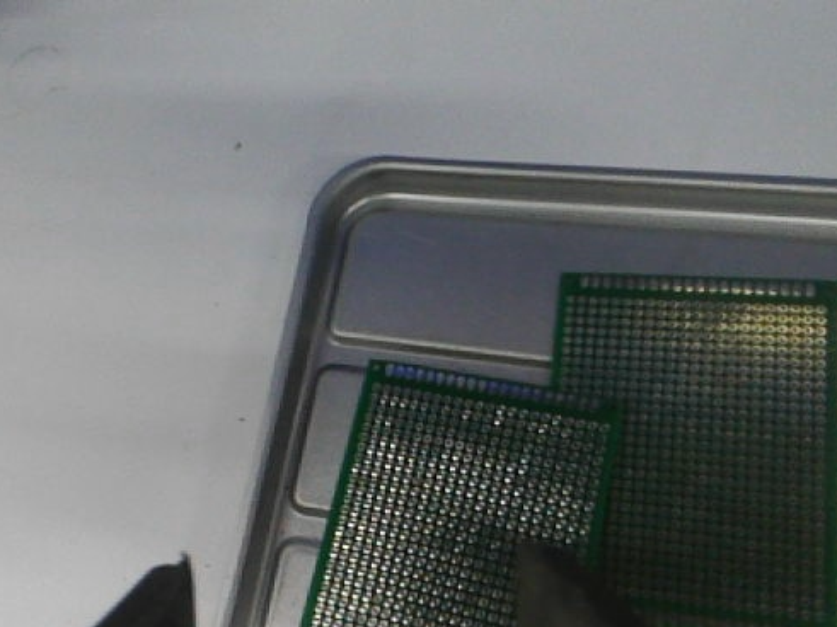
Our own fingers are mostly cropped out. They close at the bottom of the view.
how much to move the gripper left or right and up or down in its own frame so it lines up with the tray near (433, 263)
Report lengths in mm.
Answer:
21 millimeters to the right, 25 millimeters up
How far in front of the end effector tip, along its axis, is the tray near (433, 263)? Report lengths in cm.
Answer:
11.8 centimeters
